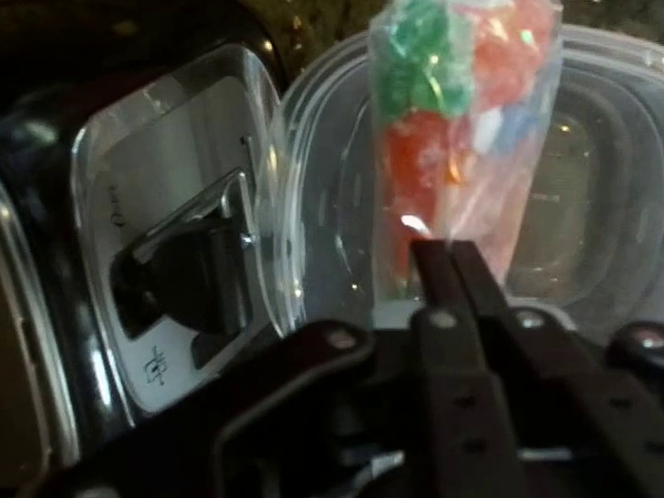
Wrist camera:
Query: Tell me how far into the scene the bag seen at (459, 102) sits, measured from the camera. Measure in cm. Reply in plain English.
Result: Measured from the camera, the bag seen at (459, 102) is 16.6 cm away.
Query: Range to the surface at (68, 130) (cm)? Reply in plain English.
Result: From the viewpoint of this photo, the surface at (68, 130) is 20.2 cm away.
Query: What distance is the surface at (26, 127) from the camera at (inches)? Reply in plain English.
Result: The surface at (26, 127) lies at roughly 7.6 in from the camera.
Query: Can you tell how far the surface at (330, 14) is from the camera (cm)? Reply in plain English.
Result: From where the picture was taken, the surface at (330, 14) is about 32.5 cm away.
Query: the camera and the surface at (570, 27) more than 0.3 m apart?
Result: No.
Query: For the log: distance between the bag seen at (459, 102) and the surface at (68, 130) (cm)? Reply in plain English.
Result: A string stretched from the bag seen at (459, 102) to the surface at (68, 130) would measure 10.9 cm.
